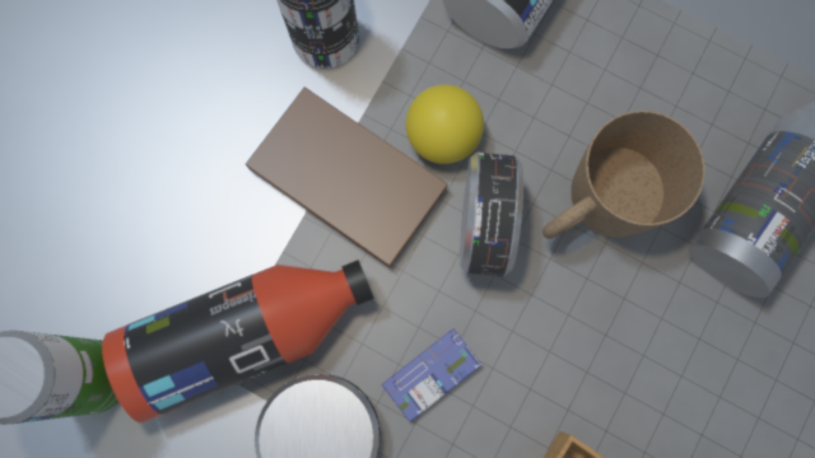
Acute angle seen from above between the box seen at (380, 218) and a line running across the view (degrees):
35
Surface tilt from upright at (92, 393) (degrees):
0
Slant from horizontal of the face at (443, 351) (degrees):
0
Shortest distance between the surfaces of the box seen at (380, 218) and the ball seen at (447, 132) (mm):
6
